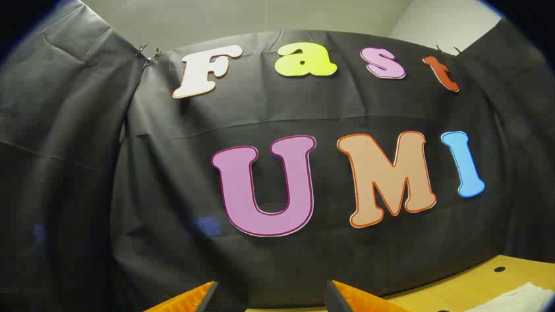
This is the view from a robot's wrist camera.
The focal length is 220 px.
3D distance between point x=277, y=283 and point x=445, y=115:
102 centimetres.
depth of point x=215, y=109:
68 centimetres.
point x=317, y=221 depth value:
57 centimetres.
